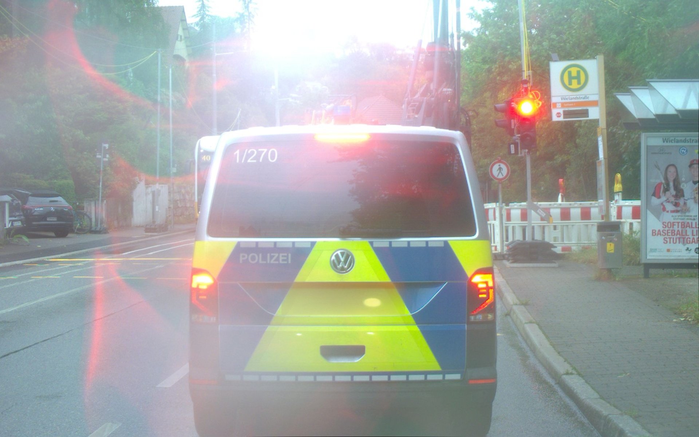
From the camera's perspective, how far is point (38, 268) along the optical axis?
77.4ft

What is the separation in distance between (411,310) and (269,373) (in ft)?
2.86

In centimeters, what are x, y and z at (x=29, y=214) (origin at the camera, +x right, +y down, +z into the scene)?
(-890, 1, 3492)

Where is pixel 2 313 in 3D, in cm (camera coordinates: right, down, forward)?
(-422, 120, 1527)

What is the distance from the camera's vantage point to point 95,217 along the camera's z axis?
40744 mm

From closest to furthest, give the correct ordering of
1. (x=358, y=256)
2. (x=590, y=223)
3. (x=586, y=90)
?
(x=358, y=256)
(x=586, y=90)
(x=590, y=223)

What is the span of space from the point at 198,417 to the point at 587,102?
43.0 ft

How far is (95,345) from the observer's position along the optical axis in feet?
41.1

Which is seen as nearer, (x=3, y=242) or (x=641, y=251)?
(x=641, y=251)

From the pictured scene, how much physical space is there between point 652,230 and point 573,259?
16.7 ft

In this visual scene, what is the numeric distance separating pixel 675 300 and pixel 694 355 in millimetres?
5002

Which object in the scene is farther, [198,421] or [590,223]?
[590,223]

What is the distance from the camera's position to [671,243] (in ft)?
62.3

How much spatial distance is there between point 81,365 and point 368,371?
4973 mm

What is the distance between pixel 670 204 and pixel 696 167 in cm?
69

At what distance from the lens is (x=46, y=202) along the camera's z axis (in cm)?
3651

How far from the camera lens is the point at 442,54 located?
190 ft

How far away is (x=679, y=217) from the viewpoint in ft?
62.3

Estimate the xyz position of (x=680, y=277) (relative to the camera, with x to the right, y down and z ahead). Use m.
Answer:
(5.17, 0.97, 19.38)

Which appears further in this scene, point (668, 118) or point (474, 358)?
point (668, 118)

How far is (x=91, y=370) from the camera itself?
35.8 feet

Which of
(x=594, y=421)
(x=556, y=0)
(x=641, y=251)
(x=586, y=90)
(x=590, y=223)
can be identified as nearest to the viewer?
(x=594, y=421)

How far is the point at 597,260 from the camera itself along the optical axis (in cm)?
2278
